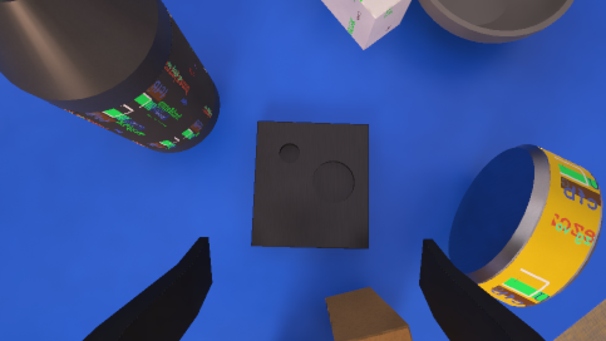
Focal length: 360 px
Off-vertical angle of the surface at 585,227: 89°
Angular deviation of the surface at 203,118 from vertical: 0°
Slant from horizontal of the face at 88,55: 58°
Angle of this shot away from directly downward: 8°
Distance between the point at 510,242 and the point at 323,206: 10.9 centimeters
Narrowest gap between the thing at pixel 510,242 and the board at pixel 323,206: 4.9 centimeters
